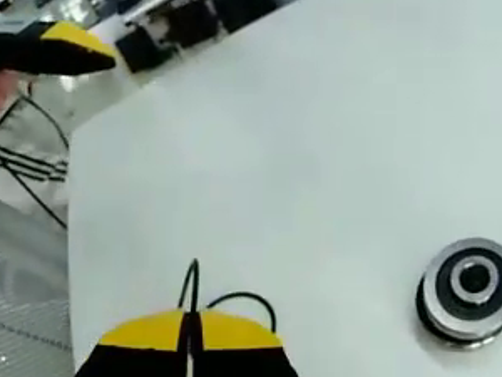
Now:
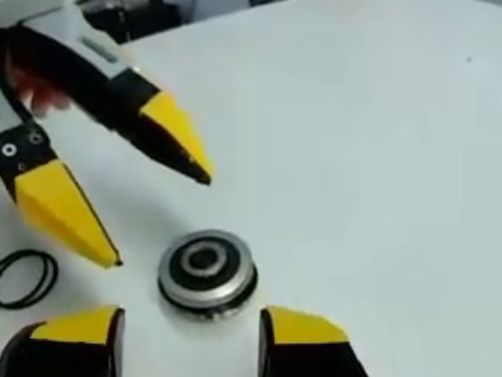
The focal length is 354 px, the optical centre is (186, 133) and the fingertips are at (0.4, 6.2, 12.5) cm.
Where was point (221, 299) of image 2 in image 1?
[489, 330]
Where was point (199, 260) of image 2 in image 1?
[471, 280]
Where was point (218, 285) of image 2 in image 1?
[487, 314]
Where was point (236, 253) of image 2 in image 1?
out of view
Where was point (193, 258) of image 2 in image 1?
[463, 276]
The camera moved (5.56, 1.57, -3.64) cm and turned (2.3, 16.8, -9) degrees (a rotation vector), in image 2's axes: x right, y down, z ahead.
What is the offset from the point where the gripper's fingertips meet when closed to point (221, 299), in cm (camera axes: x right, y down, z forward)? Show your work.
Same point in image 1: (489, 330)
Lens distortion: too large to triangulate
Depth by eye ≈ 13.3 cm
Right of the camera ≈ 1.4 cm
Down from the camera ≈ 6.7 cm
From the fingertips = (right, down, depth) - fingertips = (1.4, 6.7, 13.3) - (0.4, 6.2, 12.5) = (1.0, 0.5, 0.8) cm
Between the fingers? maybe
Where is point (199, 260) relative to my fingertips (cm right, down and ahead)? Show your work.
Same point in image 1: (471, 280)
Lens distortion: too large to triangulate
Depth by eye ≈ 14.8 cm
Right of the camera ≈ 0.6 cm
Down from the camera ≈ 5.5 cm
From the fingertips = (right, down, depth) - fingertips = (0.6, 5.5, 14.8) - (0.4, 6.2, 12.5) = (0.2, -0.7, 2.3) cm
Between the fingers? no
